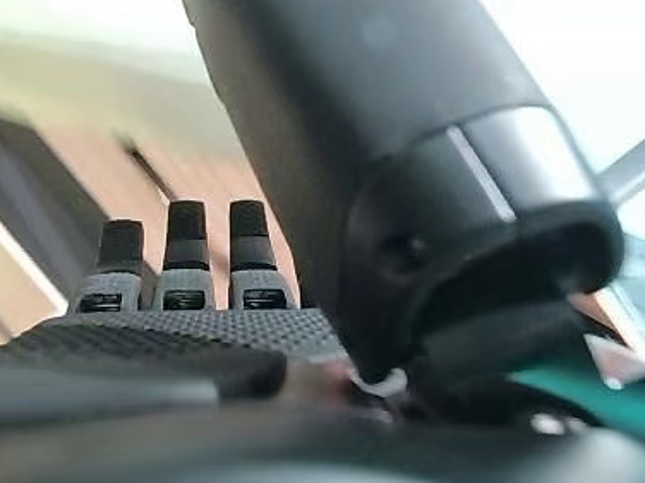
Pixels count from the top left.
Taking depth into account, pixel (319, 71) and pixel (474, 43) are 18 mm apart.
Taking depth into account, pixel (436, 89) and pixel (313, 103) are 13 mm apart.
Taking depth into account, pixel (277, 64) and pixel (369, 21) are 12 mm apart.
